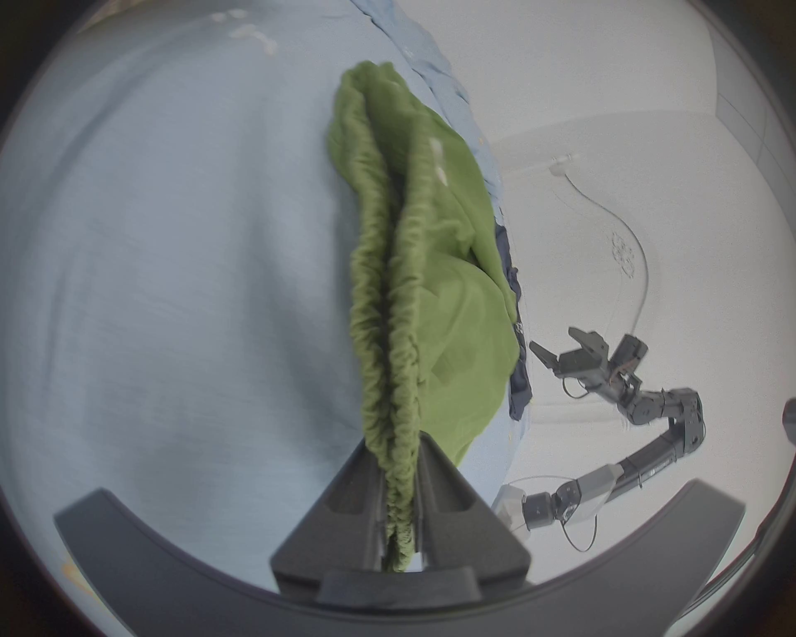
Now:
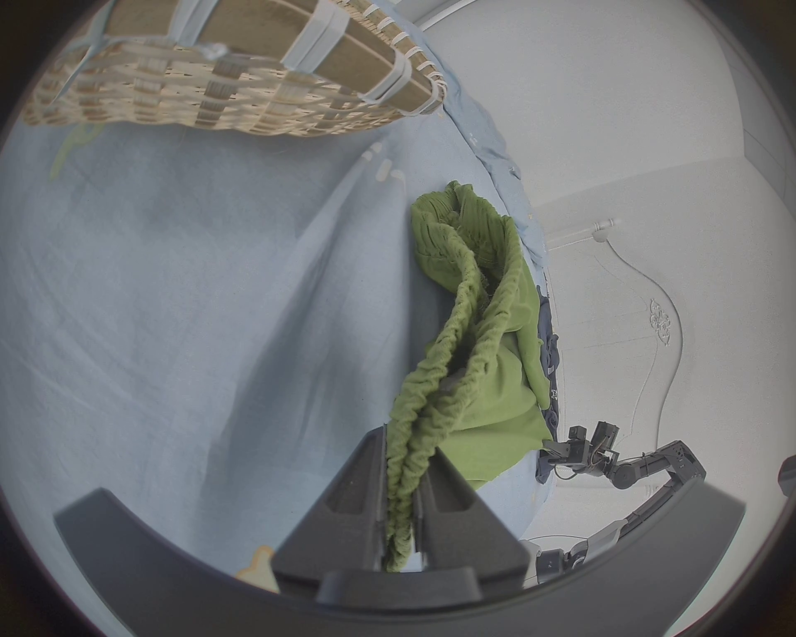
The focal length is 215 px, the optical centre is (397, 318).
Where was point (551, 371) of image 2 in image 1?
[515, 299]
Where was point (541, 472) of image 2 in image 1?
[515, 409]
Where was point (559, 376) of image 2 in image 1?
[522, 310]
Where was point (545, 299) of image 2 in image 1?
[501, 228]
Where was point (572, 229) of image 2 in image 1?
[528, 163]
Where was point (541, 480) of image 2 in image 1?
[516, 418]
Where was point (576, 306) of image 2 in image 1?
[535, 239]
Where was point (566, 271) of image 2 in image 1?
[523, 204]
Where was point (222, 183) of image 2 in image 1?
out of view
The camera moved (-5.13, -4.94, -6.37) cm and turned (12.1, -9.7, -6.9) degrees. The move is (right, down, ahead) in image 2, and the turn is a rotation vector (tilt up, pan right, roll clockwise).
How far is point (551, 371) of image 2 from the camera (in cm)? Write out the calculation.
Match in image 1: (515, 299)
Lens distortion: too large to triangulate
Depth ≈ 63.0 cm
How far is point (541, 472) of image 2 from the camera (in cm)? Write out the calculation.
Match in image 1: (515, 409)
Lens distortion: too large to triangulate
Depth ≈ 39.1 cm
